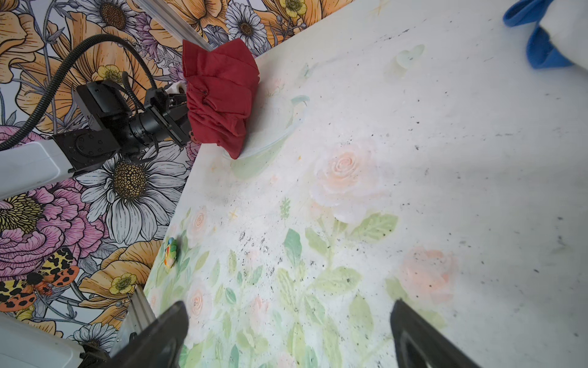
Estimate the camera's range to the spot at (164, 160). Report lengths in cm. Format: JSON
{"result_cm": 65.2}

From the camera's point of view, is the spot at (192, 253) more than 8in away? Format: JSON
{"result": true}

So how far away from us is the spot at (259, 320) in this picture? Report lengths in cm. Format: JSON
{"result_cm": 29.1}

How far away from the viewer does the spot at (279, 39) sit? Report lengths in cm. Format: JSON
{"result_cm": 57.1}

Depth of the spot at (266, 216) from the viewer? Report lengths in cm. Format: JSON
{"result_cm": 35.3}

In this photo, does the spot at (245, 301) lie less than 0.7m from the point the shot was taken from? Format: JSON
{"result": true}

